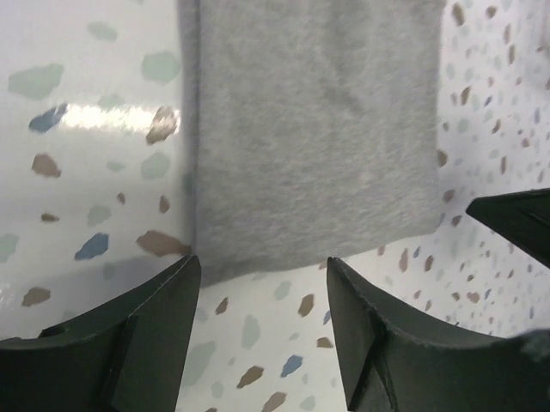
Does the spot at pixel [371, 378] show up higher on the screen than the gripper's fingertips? No.
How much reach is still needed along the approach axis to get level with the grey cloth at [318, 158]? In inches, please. 4 inches from the fingertips.
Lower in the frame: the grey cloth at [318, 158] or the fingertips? The fingertips are lower in the frame.
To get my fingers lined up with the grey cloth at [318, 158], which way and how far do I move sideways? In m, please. Looks like 0.03 meters right.
